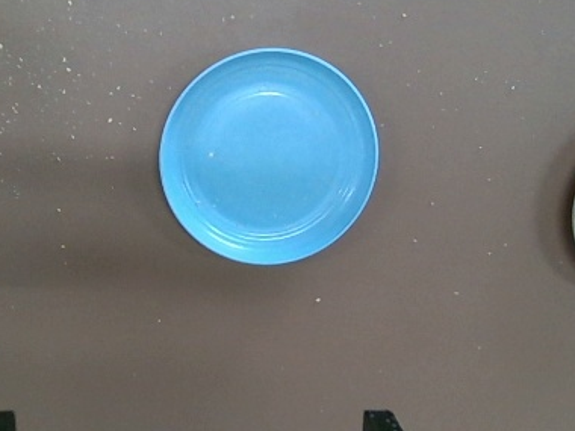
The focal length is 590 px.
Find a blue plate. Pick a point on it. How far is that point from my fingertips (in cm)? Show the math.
Where the fingertips would meet: pixel (192, 422), depth: about 16.4 cm
Blue plate: pixel (270, 145), depth: about 54.0 cm
Ahead = object depth - fingertip depth = 54.0 - 16.4 = 37.6 cm
Right of the fingertips: about 4.8 cm
Down from the fingertips: about -11.3 cm
Total distance = sqrt(ahead^2 + right^2 + down^2) = sqrt(37.6^2 + 4.8^2 + (-11.3)^2) = 39.6 cm
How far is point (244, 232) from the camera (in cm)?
55.6
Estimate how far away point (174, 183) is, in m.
0.531
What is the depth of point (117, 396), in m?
0.600
